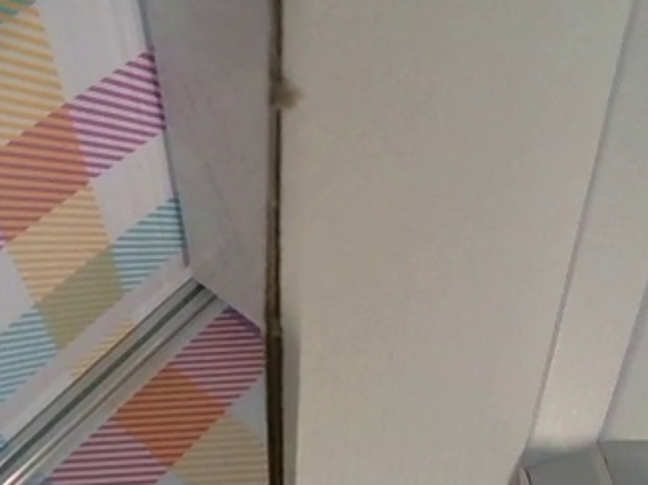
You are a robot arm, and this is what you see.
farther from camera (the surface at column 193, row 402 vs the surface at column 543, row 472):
The surface at column 193, row 402.
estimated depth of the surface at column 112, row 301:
76.1 centimetres.
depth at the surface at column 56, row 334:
71.7 centimetres.
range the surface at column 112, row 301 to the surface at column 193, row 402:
14.3 centimetres.
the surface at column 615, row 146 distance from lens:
19.2 centimetres.
